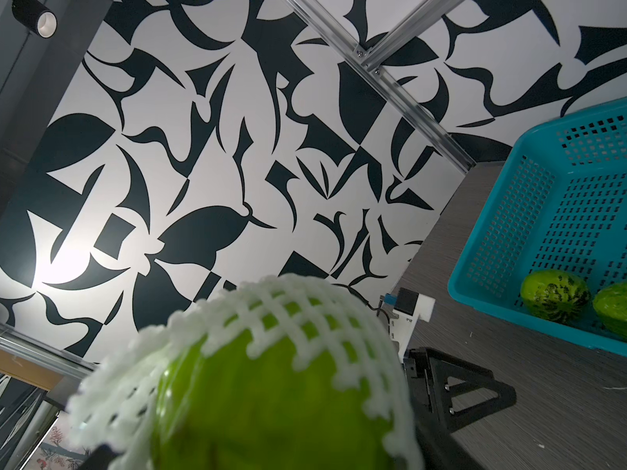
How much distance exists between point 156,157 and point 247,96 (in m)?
0.255

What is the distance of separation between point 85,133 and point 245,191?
1.212 feet

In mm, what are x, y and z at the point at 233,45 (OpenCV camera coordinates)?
(-185, -406, 586)

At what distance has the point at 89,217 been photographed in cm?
55.3

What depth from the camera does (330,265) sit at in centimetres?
77.9

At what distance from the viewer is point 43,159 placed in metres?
0.502

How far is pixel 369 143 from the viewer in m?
0.739

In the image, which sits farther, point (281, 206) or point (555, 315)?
point (281, 206)

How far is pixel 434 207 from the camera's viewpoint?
0.845 metres

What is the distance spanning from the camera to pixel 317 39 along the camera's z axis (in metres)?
0.645

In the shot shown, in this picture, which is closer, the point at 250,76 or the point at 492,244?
the point at 492,244

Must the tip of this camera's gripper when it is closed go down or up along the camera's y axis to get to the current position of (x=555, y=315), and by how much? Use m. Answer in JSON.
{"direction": "down", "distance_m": 0.058}

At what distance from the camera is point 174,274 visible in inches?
25.36

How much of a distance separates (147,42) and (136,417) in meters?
0.712

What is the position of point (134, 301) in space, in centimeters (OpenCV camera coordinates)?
(-46.5, 16.1, 62.4)

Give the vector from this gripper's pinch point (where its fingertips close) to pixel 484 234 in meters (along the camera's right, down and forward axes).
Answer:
(0.321, -0.053, 0.435)

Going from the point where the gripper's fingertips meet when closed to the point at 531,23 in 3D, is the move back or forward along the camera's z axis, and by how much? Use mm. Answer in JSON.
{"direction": "forward", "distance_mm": 355}

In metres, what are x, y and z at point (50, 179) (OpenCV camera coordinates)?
(-0.584, -0.116, 0.513)

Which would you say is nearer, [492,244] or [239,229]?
[492,244]

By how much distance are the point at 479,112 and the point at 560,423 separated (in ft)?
1.842

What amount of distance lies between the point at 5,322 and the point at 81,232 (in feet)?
0.906

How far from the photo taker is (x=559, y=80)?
19.91 inches

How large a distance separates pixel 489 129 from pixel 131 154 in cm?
84.1

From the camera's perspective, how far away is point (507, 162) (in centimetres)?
55.3

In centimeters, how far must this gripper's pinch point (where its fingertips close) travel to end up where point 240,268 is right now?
63.5
